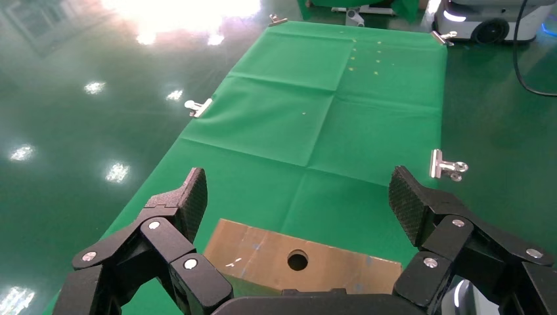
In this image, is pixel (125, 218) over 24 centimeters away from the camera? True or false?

true

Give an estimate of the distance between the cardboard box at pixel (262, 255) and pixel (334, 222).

29.6 centimeters

